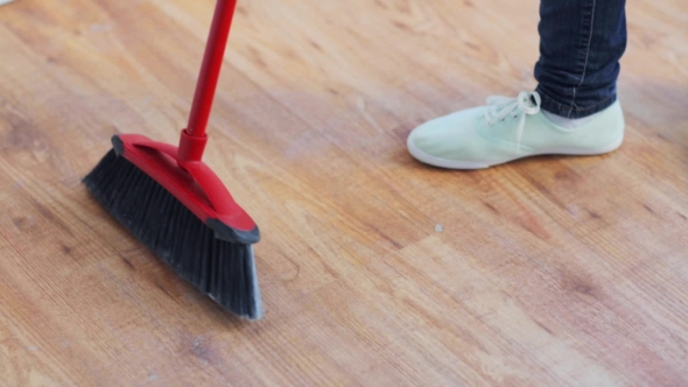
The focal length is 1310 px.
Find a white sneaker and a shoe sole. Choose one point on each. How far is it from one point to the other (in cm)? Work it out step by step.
White sneaker: pixel (510, 135), depth ≈ 152.5 cm
Shoe sole: pixel (479, 164), depth ≈ 153.1 cm
Difference across the image ≈ 4.8 cm
Depth difference = 153.1 − 152.5 = 0.6 cm
Total distance = √(difference across the image² + depth difference²) = √(4.8² + 0.6²) = 4.8 cm
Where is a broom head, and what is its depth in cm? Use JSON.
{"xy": [182, 218], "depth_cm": 134.4}
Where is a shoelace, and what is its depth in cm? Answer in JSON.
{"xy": [513, 110], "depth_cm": 153.0}
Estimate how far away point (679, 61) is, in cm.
176.4
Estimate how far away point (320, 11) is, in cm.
183.8
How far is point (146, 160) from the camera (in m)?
1.362
